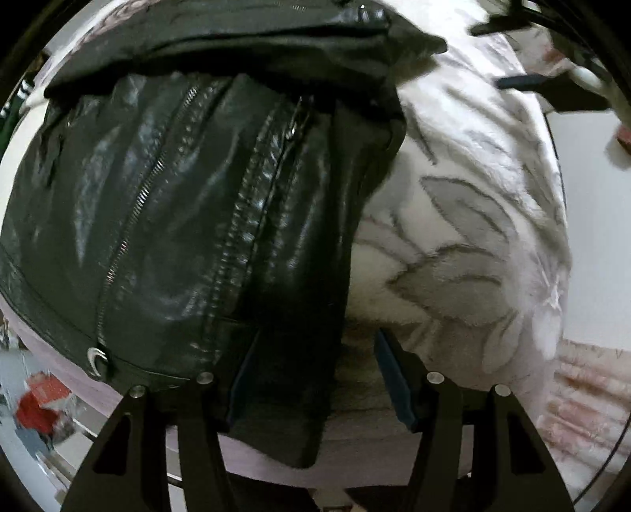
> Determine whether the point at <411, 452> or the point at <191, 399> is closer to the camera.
The point at <191, 399>
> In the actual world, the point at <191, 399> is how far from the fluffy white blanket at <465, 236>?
22.7 cm
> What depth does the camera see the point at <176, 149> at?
15.5 cm
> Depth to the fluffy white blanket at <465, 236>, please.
18.7 cm
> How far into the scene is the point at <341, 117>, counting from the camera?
15.8 cm
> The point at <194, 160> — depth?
15.6 cm
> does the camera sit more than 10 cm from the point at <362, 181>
Yes
